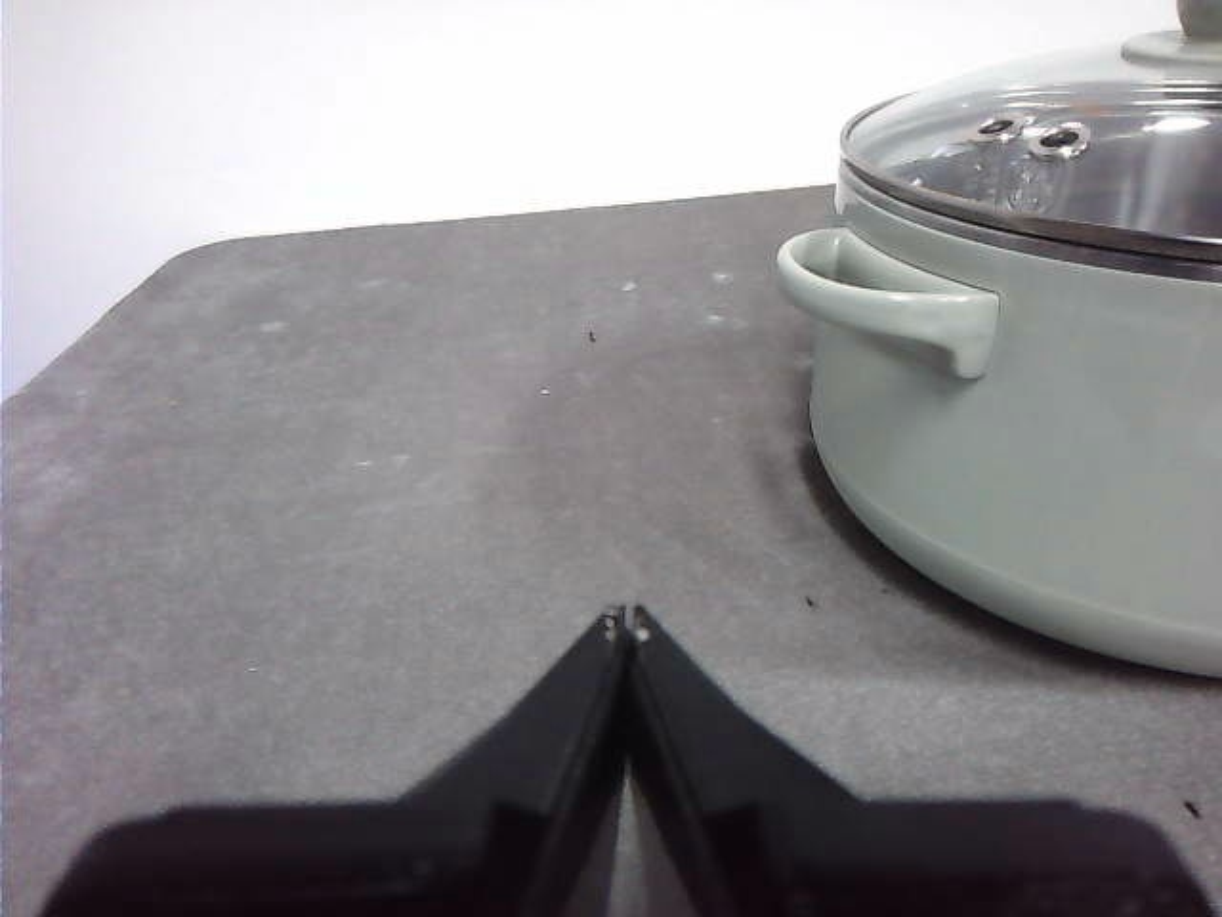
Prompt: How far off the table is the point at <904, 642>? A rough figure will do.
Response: ~0 in.

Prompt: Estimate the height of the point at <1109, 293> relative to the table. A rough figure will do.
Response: ~5 in.

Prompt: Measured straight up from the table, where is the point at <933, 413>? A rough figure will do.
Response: ~3 in.

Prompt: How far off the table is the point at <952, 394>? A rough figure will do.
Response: ~3 in.

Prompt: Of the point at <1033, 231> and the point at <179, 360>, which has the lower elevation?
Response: The point at <179, 360>.

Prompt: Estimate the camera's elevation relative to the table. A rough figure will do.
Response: ~8 in.

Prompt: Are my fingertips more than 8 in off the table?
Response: No.

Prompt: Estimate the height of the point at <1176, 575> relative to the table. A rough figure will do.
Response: ~2 in.

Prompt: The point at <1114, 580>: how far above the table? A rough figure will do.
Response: ~2 in.

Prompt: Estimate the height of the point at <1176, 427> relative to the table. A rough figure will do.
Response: ~4 in.

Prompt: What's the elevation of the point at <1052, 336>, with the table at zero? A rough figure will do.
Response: ~4 in.

